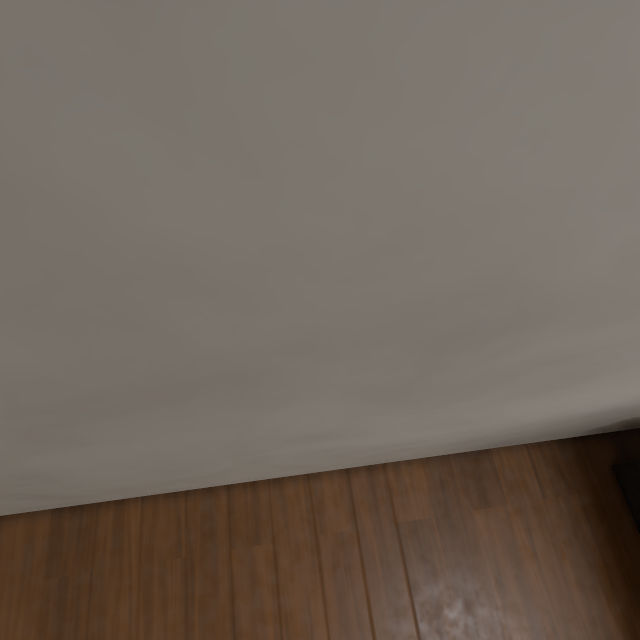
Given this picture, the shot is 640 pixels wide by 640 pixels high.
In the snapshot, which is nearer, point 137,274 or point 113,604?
point 137,274

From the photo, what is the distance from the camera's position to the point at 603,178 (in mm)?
264

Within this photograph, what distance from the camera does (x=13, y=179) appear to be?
20.3cm

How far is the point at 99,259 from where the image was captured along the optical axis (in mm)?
266

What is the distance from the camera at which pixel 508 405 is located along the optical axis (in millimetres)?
891

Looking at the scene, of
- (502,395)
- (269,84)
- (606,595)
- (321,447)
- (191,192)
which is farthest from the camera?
(606,595)

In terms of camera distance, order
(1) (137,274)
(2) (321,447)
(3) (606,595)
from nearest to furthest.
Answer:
(1) (137,274) → (2) (321,447) → (3) (606,595)

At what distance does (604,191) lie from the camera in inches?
10.87

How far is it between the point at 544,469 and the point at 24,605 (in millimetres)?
1775

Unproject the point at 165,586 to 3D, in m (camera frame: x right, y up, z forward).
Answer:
(-0.477, -0.824, 1.316)

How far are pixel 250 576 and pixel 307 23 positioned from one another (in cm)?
152.4

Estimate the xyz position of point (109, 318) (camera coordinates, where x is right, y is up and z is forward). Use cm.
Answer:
(-16.5, 0.1, 33.3)

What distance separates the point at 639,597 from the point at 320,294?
181.6 centimetres

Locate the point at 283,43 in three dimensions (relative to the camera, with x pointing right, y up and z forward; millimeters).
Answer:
(-14, 106, 164)

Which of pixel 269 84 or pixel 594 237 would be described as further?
pixel 594 237

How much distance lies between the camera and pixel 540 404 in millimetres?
933

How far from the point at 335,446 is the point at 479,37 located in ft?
3.21

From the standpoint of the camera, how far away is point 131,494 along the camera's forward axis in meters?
1.34

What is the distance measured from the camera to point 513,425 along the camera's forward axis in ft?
3.81

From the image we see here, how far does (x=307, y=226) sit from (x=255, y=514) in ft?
4.54

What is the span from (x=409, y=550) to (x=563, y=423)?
25.67 inches

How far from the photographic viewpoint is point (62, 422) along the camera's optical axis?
0.56 meters
